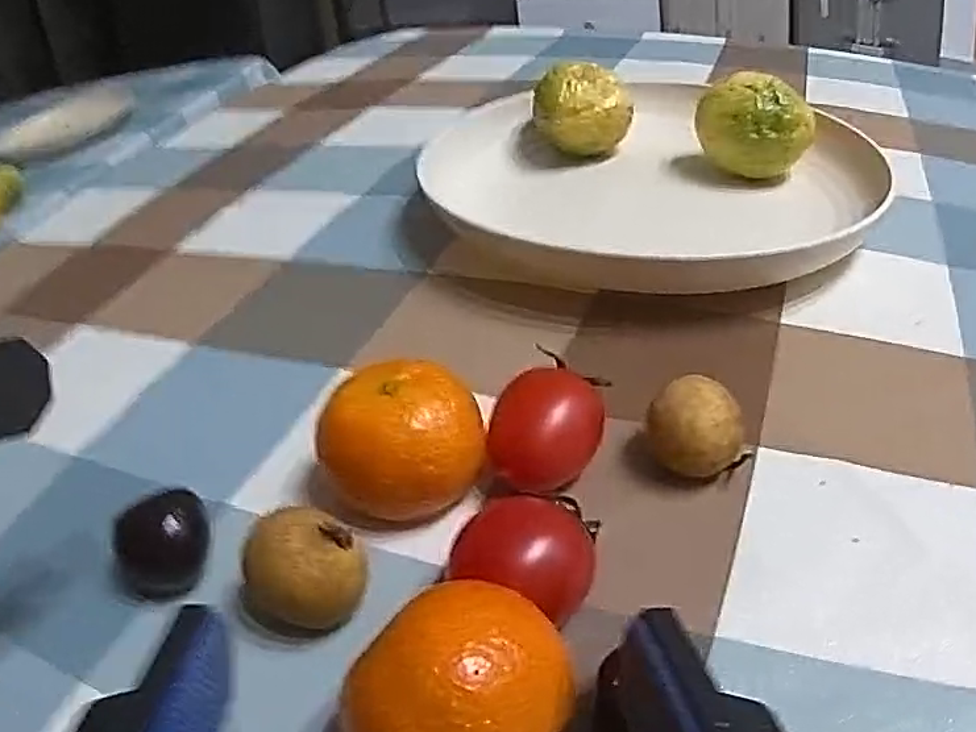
Kindly provide the distance between the orange at (462,690) and the small brown fruit at (302,565). Answer: ~2.2 in.
Planning a pinch grasp on the small brown fruit at (302,565): how wide is it? Answer: ~1.1 in.
Compute the depth of the orange at (462,690) in camera coordinates. Answer: ~4.8 in.
Tell me the distance between the tomato at (528,548) and the round cream plate at (652,220). Answer: ~7.7 in.
